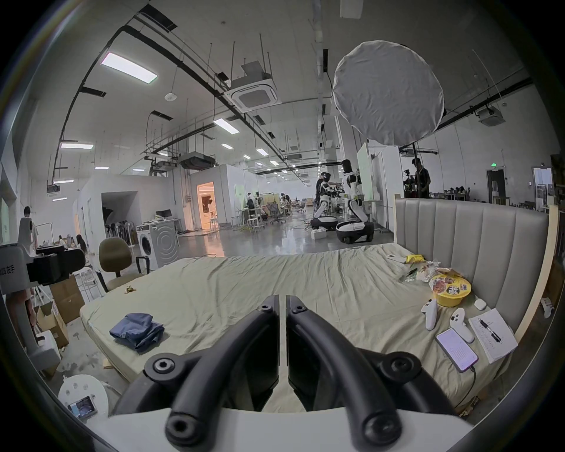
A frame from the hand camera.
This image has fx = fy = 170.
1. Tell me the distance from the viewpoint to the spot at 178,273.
104.4 cm
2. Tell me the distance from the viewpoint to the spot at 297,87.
472.0 cm
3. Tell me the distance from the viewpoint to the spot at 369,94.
83.7 cm
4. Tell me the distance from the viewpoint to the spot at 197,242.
495.2 cm
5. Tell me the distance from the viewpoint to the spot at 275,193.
734.3 cm
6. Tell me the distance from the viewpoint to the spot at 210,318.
55.1 cm
